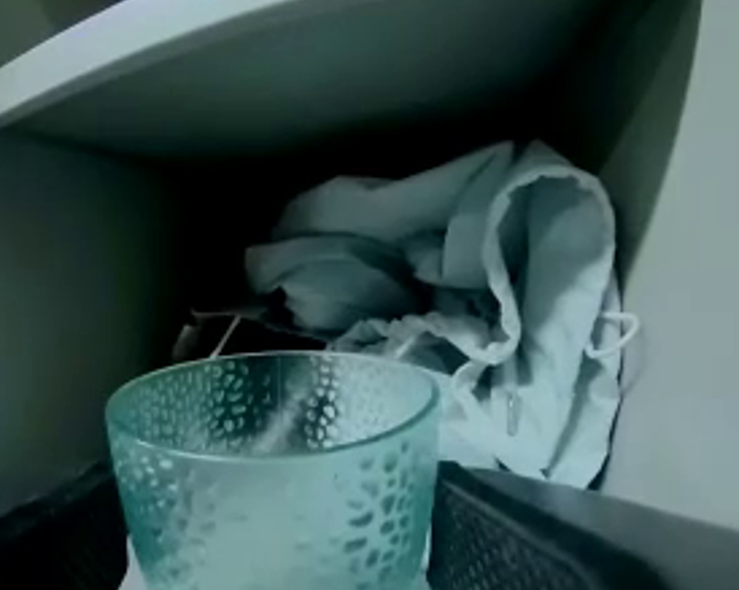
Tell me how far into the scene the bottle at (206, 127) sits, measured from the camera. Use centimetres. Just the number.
not found

Where in the image do you see the crumpled pale cloth, and how far from the camera (in centimetres)?
(473, 289), 21.6 cm

